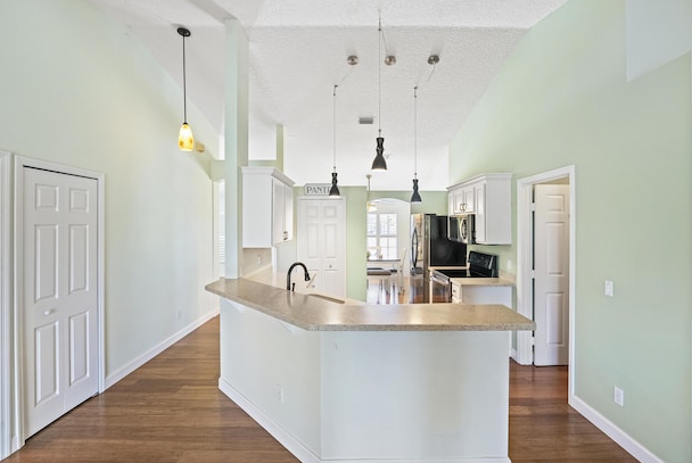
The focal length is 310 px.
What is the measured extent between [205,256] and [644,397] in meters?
5.21

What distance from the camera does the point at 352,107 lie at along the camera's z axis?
4.54 metres

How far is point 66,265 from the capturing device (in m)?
2.57

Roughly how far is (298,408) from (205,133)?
14.0ft

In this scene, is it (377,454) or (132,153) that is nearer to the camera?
(377,454)

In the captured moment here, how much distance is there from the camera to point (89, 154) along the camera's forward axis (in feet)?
9.06

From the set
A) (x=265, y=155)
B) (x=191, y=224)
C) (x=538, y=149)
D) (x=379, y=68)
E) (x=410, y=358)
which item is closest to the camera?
(x=410, y=358)

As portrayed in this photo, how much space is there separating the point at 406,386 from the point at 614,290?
174cm

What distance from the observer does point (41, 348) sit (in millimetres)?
2374

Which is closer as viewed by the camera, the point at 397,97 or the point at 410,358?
the point at 410,358

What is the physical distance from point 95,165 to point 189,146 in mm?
808

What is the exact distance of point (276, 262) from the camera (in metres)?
6.12

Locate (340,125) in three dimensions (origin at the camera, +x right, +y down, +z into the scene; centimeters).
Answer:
(-8, -175, 503)

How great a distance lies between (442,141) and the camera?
5.53 metres

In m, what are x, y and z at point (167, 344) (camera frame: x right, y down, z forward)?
(-2.27, 1.43, 3.94)

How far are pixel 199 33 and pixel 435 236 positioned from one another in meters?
5.53

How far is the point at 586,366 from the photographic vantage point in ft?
8.14

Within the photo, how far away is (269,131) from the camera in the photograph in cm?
515

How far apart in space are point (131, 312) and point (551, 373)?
453cm

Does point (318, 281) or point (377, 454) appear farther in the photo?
point (318, 281)

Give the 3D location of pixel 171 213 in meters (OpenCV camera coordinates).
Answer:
(-2.26, -0.24, 4.00)

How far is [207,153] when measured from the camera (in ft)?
16.2

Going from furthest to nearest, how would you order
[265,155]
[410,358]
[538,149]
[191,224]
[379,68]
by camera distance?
[265,155]
[191,224]
[379,68]
[538,149]
[410,358]
